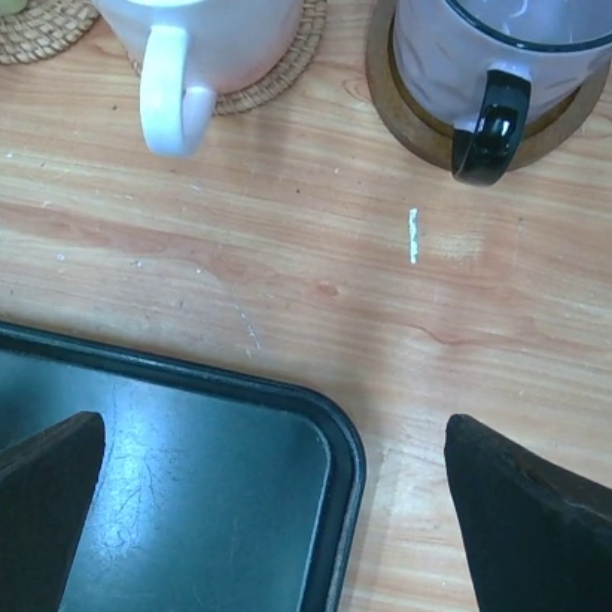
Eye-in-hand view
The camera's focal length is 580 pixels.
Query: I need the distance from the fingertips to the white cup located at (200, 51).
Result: 0.148 m.
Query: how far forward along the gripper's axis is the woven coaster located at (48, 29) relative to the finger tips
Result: Close to 0.215 m.
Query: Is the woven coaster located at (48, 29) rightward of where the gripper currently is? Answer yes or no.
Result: No
